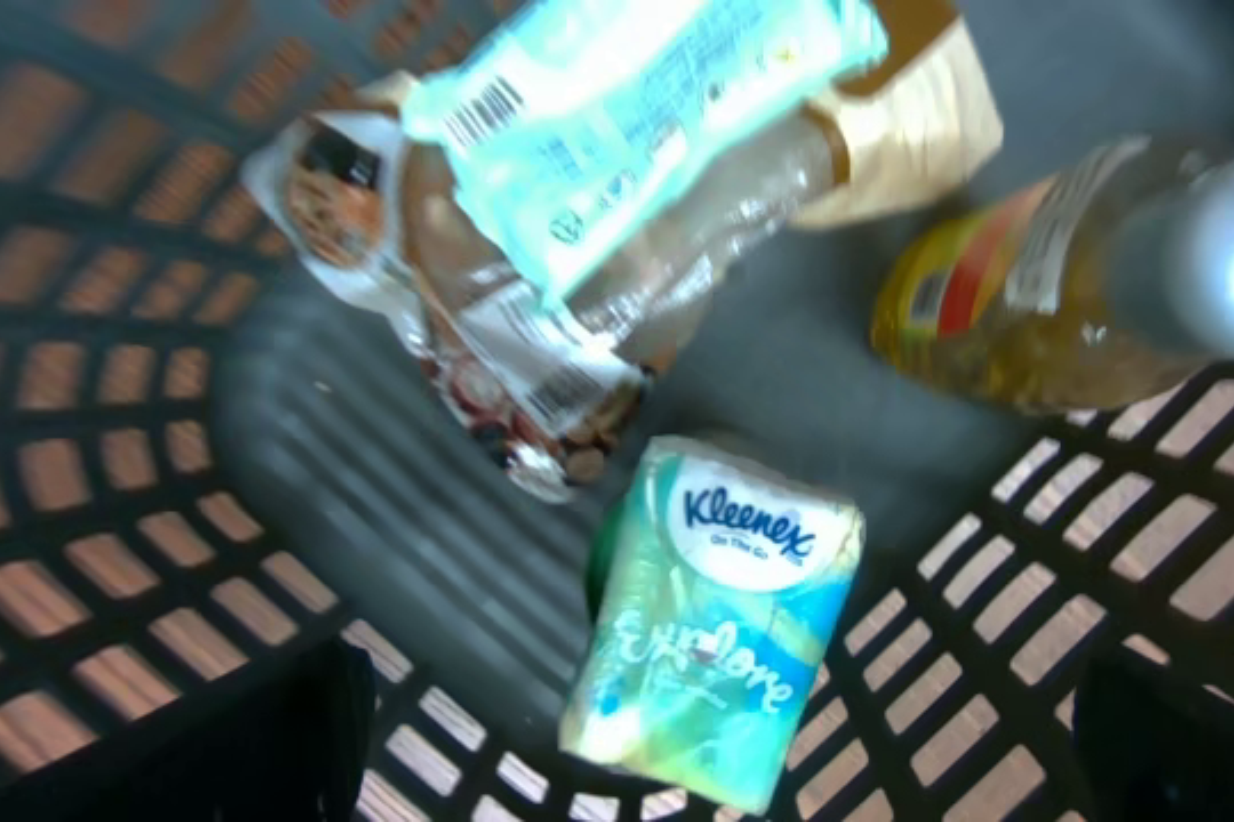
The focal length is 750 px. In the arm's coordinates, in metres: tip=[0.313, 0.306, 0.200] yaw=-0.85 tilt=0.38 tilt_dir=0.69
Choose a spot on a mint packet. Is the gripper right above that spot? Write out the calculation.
Mint packet: pixel (604, 94)
Where the gripper would land: (706, 546)
Offset right in the image ~ -0.030 m
Offset up in the image ~ 0.116 m
Image right, in the arm's axes = (cos(yaw), sin(yaw)) = (cos(-0.85), sin(-0.85)) = (0.660, -0.751)
Image up, in the arm's axes = (-sin(yaw), cos(yaw)) = (0.751, 0.660)
Move = offset right * image right + offset up * image up = -0.030 * (0.660, -0.751) + 0.116 * (0.751, 0.660) = (0.067, 0.099) m
Goal = tip + move = (0.313, 0.306) + (0.067, 0.099) = (0.380, 0.405) m
Length of the move = sqrt(0.067**2 + 0.099**2) = 0.120 m
Lined up (within 0.02 m)? 0.120 >= 0.02, so no
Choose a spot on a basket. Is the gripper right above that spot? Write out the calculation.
Basket: pixel (247, 505)
Where the gripper would land: (706, 546)
Offset right in the image ~ -0.159 m
Offset up in the image ~ -0.013 m (measured parallel to the ground, though from here the point appears above the landing spot)
Image right, in the arm's axes = (cos(yaw), sin(yaw)) = (cos(-0.85), sin(-0.85)) = (0.660, -0.751)
Image up, in the arm's axes = (-sin(yaw), cos(yaw)) = (0.751, 0.660)
Move = offset right * image right + offset up * image up = -0.159 * (0.660, -0.751) + (-0.013) * (0.751, 0.660) = (-0.115, 0.111) m
Goal = tip + move = (0.313, 0.306) + (-0.115, 0.111) = (0.198, 0.417) m
Length of the move = sqrt((-0.115)**2 + 0.111**2) = 0.160 m
Lined up (within 0.02 m)? 0.160 >= 0.02, so no
